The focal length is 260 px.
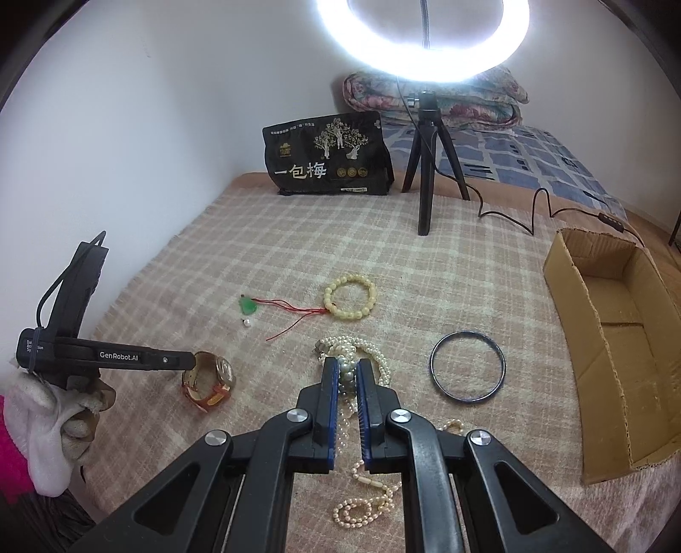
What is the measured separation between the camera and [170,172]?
42.6cm

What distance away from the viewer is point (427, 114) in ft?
0.903

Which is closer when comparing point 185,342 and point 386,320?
point 386,320

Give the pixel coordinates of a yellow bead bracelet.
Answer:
[349,296]

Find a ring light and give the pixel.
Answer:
[425, 38]

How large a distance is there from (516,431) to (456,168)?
14.19 inches

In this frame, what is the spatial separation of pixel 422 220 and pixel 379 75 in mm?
859

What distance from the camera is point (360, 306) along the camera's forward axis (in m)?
0.270

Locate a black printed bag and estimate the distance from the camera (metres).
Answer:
[327, 157], 0.415 metres

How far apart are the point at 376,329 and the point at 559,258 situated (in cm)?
21.0

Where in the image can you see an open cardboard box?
(570, 297)

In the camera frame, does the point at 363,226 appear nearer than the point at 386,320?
No

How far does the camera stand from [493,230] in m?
0.319

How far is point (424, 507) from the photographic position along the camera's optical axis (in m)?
0.039

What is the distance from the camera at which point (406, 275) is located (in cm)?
28.8

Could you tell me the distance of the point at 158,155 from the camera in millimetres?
383

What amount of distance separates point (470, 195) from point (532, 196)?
0.446 feet

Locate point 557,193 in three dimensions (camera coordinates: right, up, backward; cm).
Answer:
(48.3, 23.0, -40.6)

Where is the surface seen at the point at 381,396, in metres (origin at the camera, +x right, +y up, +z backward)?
(0.014, -0.037, -0.090)

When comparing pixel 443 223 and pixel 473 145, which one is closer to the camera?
pixel 443 223

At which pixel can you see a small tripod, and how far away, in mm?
[427, 169], 312 mm

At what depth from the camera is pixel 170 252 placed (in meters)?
0.429

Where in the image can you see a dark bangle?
(467, 366)
